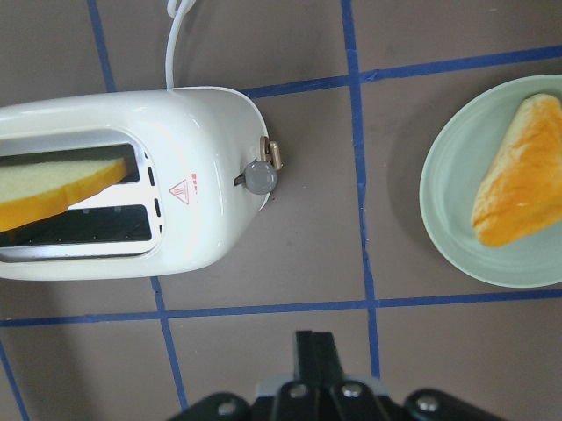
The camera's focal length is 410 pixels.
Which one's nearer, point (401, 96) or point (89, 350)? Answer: Looks like point (401, 96).
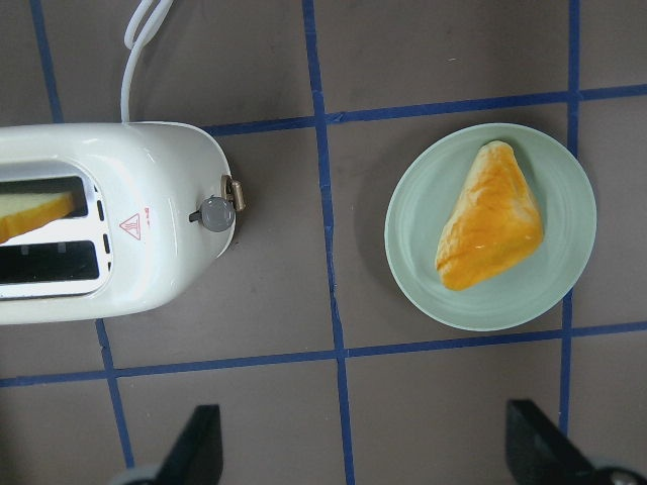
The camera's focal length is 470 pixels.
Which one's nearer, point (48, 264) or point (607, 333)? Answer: Looks like point (48, 264).
